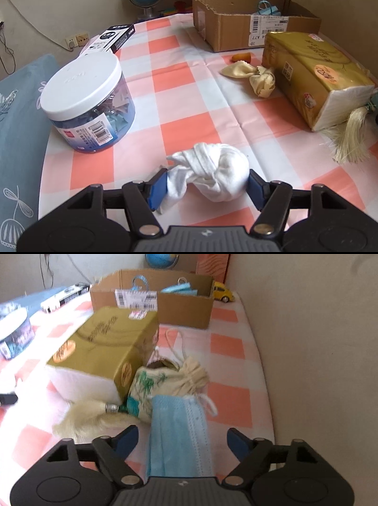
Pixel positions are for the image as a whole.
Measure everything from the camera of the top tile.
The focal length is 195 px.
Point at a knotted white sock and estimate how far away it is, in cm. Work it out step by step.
Location: (212, 173)
Edges: (194, 145), (204, 196)
Size in the image = sqrt((204 - 194)^2 + (196 - 145)^2) = 52 px
True size: about 3.8 cm
Depth = focal length * true size / size in the image = 195 * 3.8 / 52 = 14.2 cm
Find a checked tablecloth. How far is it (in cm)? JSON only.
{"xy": [183, 97], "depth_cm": 23.6}
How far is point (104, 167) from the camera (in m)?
0.177
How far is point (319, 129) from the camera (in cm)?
19.4
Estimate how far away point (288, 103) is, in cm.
22.5
